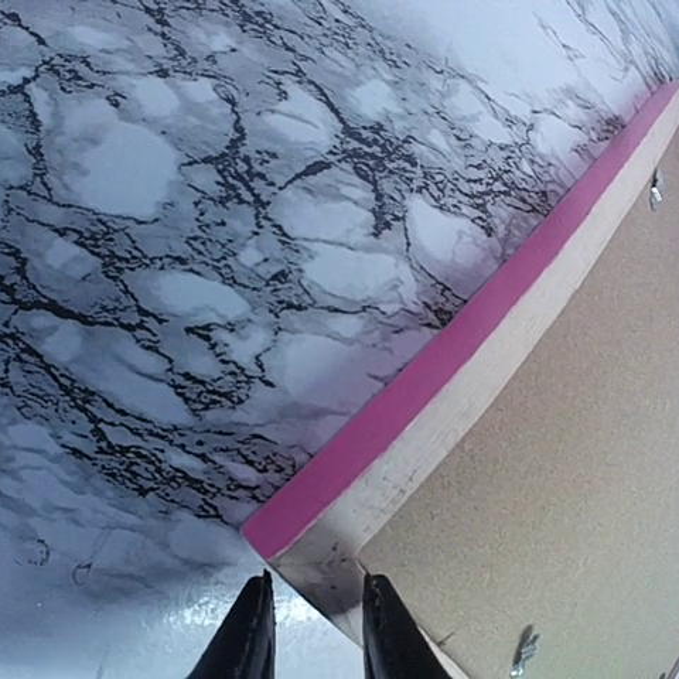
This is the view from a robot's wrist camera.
Prompt: I need to know whether the brown backing board seen at (580, 517) is less than 5.6 centimetres from the hand's fingertips.
Response: no

